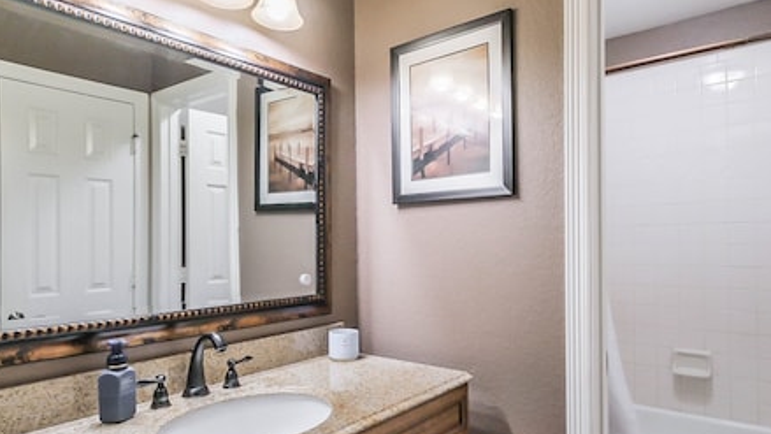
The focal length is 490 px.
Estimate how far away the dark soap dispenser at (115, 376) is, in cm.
107.8
